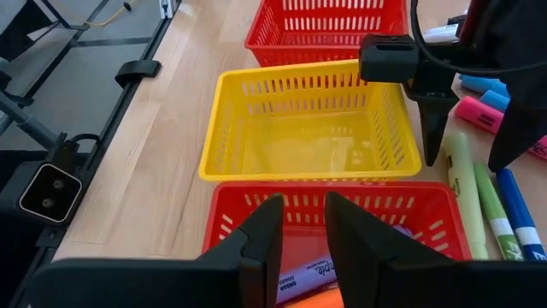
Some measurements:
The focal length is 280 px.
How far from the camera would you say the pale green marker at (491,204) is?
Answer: 20.6 cm
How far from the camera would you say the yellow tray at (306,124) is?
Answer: 27.7 cm
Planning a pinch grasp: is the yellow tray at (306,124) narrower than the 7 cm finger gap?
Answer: nope
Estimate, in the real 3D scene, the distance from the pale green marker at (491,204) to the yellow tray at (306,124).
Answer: 16.4 cm
